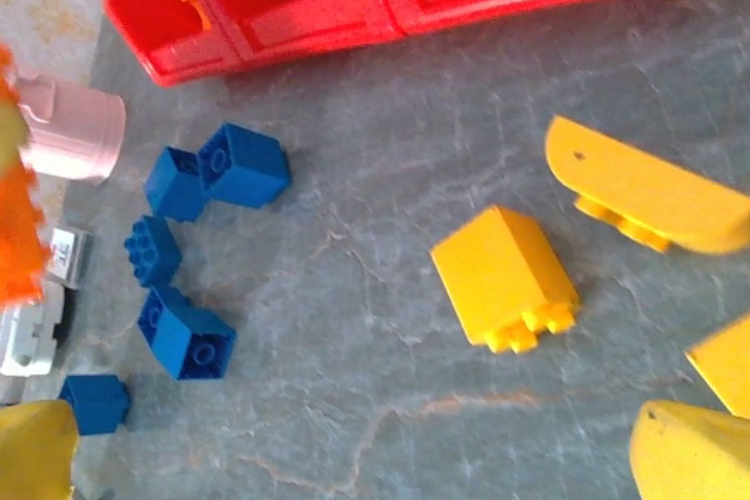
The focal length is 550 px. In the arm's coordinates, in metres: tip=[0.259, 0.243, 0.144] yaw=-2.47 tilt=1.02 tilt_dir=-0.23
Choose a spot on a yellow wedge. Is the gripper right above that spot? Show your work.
Yellow wedge: at (506, 274)
Spot straight below the gripper: (633, 402)
Offset right in the picture ≈ -0.024 m
Offset up in the picture ≈ 0.042 m
Picture right, in the arm's axes = (cos(yaw), sin(yaw)) = (cos(-2.47), sin(-2.47)) = (-0.783, -0.622)
Picture up, in the arm's axes = (-sin(yaw), cos(yaw)) = (0.622, -0.783)
Move = offset right × picture right + offset up × picture up = -0.024 × (-0.783, -0.622) + 0.042 × (0.622, -0.783) = (0.045, -0.018) m
New position = tip + move = (0.259, 0.243) + (0.045, -0.018) = (0.304, 0.225) m
Distance to move = √(0.045² + (-0.018)²) = 0.048 m
Lined up (within 0.02 m)? 0.048 ≥ 0.02, so no
